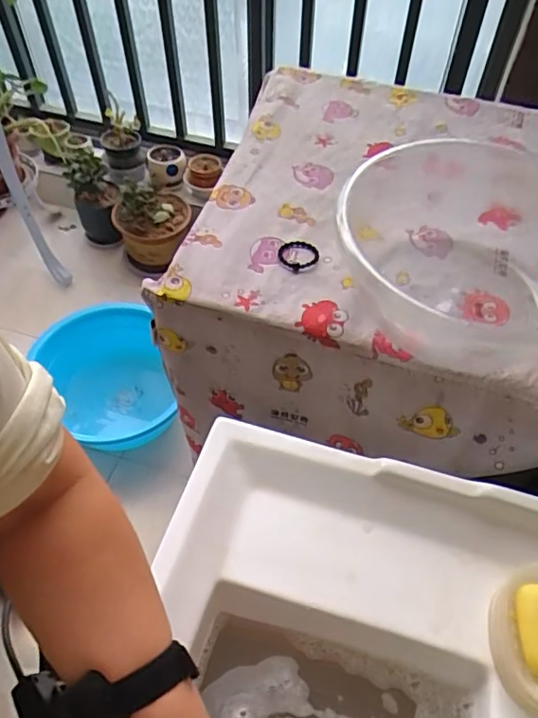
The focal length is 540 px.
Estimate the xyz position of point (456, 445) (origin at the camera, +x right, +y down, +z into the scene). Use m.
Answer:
(0.227, 0.105, 0.648)

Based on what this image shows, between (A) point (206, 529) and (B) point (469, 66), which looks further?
(B) point (469, 66)

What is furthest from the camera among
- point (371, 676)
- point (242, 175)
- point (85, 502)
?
point (242, 175)

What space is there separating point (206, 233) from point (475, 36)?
0.952 metres

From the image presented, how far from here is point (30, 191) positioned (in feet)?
5.475

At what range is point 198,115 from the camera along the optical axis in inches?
69.63

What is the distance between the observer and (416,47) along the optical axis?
54.72 inches

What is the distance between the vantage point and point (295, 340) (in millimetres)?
649

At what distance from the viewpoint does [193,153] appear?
1788 millimetres

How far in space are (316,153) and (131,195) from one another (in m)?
0.893

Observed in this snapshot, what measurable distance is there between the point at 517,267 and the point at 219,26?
52.20 inches

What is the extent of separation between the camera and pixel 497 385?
60.7 centimetres

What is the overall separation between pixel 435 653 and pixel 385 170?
0.624 metres

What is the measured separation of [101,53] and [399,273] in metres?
1.463

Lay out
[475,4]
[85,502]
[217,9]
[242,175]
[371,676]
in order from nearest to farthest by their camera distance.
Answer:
1. [85,502]
2. [371,676]
3. [242,175]
4. [475,4]
5. [217,9]

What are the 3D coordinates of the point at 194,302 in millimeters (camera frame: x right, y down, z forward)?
(-89, -67, 667)

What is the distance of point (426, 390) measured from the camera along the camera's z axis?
0.631 m

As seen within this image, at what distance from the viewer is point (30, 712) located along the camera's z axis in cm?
32.7

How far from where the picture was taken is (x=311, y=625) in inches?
21.09

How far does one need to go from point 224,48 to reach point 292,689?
168.0cm

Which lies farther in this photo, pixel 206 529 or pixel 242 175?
pixel 242 175

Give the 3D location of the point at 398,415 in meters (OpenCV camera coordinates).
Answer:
(0.159, 0.071, 0.663)

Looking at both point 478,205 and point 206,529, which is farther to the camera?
point 478,205
